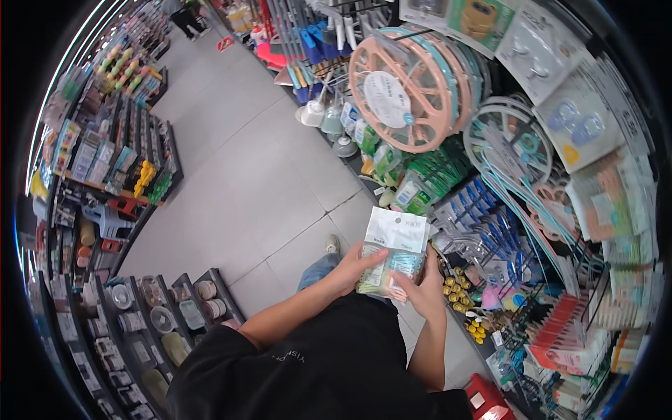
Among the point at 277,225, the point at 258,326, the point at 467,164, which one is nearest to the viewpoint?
the point at 258,326

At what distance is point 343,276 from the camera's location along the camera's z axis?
36.4cm

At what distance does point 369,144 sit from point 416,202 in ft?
1.111

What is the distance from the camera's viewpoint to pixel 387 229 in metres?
0.366

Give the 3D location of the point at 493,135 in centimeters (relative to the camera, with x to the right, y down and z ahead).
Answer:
(22.7, -11.9, 25.8)

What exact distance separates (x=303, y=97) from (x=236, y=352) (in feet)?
4.590

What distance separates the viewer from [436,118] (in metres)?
0.407

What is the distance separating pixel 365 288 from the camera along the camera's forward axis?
0.385m

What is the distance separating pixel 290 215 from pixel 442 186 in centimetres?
124.9

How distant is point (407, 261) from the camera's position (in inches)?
14.03

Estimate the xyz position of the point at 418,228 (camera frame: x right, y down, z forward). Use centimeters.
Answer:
(12.5, 2.8, 35.5)

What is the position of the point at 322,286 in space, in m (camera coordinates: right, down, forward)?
(-0.042, 0.132, 0.371)

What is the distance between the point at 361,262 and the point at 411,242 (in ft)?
0.298

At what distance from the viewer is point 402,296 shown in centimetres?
36.8

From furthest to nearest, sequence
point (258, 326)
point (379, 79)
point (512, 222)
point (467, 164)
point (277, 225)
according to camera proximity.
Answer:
1. point (277, 225)
2. point (467, 164)
3. point (512, 222)
4. point (379, 79)
5. point (258, 326)

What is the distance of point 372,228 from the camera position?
37.1cm

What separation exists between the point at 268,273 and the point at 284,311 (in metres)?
1.308

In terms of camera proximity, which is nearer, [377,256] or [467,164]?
[377,256]

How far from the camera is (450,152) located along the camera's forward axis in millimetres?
763

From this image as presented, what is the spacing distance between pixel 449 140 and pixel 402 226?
0.635 metres

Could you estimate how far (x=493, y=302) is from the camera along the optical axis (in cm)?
73.4

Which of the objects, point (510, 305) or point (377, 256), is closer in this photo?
point (377, 256)
